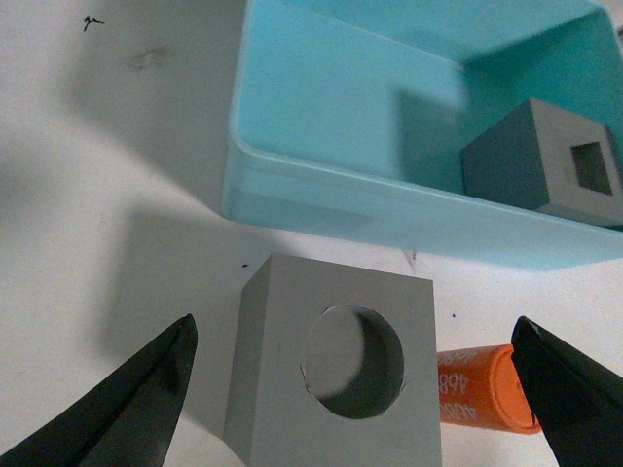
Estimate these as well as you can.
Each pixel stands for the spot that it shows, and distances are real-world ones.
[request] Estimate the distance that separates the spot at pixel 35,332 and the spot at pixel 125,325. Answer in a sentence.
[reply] I get 0.044 meters.
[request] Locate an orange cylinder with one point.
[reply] 484,390
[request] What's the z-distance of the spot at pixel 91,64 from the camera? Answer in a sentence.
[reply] It's roughly 0.268 meters from the lens.
